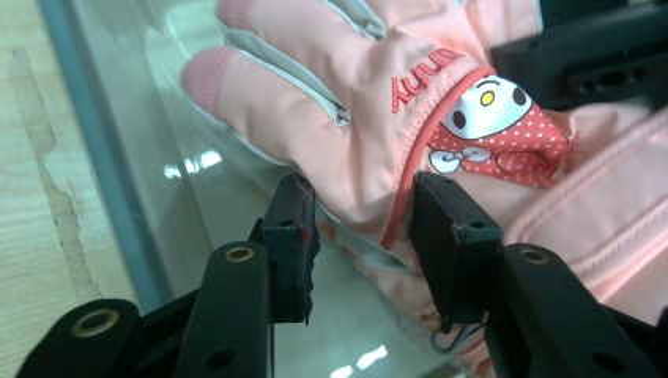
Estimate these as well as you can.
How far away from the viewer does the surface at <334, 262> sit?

16.6cm

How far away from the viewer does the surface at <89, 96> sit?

15.8cm

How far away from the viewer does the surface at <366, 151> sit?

8.5cm

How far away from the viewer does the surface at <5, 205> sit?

14.0cm

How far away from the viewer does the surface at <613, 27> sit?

7.7cm

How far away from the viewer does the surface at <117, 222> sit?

14.9cm

